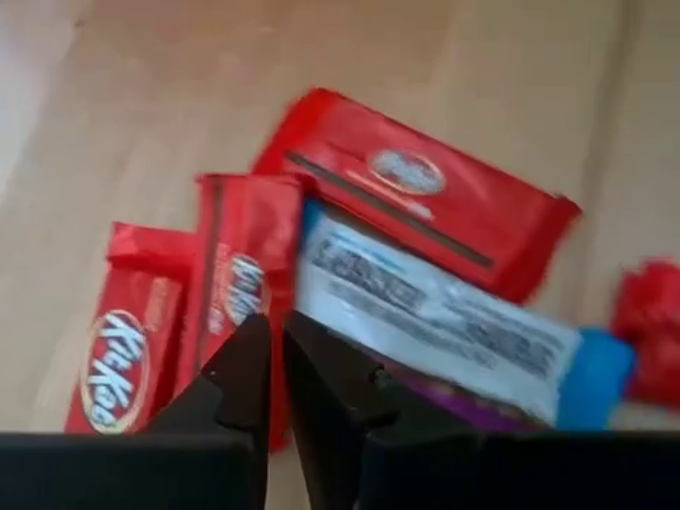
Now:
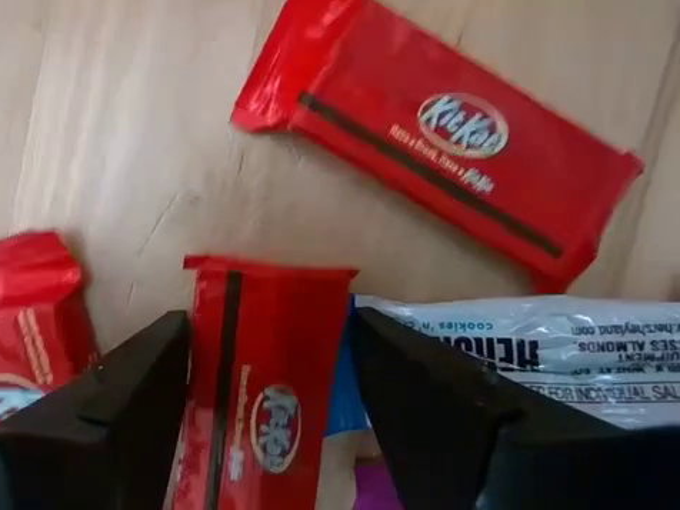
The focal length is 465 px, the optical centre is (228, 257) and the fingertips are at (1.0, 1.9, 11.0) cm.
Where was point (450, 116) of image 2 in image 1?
[397, 166]
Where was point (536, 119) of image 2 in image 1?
[467, 167]
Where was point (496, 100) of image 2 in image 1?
[434, 155]
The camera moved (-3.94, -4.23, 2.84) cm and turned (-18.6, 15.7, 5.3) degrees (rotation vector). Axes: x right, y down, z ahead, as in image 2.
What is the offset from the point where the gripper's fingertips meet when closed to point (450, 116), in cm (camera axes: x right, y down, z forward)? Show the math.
In image 1: (397, 166)
Lens distortion: small
Corrected for the turn = (397, 166) rotated by (18.6, -15.7, -5.3) degrees = (257, -8)
Parallax in x = 257 - 450 = -193 px
Pixels from centre = 257 - 228 = 29 px
Depth = (focal length * move right - pixels from centre * move ahead) / parallax = (465 * (-3.94) - 29 * 2.84) / (-193) = (-1832.1 - 82.36) / (-193) = -1914.46 / (-193) = 9.9 cm
Right of the camera = (x - centre x) * depth / focal length = (450 - 228) * 9.9 / 465 = 4.7 cm
Down from the camera = (y - centre y) * depth / focal length = (116 - 257) * 9.9 / 465 = -3.0 cm
From the fingertips = (right, down, depth) - fingertips = (4.7, -3.0, 9.9) - (1.0, 1.9, 11.0) = (3.7, -4.9, -1.1) cm
Between the fingers? no
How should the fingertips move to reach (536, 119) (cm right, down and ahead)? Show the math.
In image 1: (467, 167)
Lens distortion: small
Corrected for the turn = (467, 167) rotated by (18.6, -15.7, -5.3) degrees = (325, -6)
Parallax in x = 325 - 536 = -211 px
Pixels from centre = 325 - 228 = 97 px
Depth = (focal length * move right - pixels from centre * move ahead) / parallax = (465 * (-3.94) - 97 * 2.84) / (-211) = (-1832.1 - 275.48) / (-211) = -2107.58 / (-211) = 10.0 cm
Right of the camera = (x - centre x) * depth / focal length = (536 - 228) * 10.0 / 465 = 6.6 cm
Down from the camera = (y - centre y) * depth / focal length = (119 - 257) * 10.0 / 465 = -3.0 cm
From the fingertips = (right, down, depth) - fingertips = (6.6, -3.0, 10.0) - (1.0, 1.9, 11.0) = (5.6, -4.9, -1.0) cm
Between the fingers? no
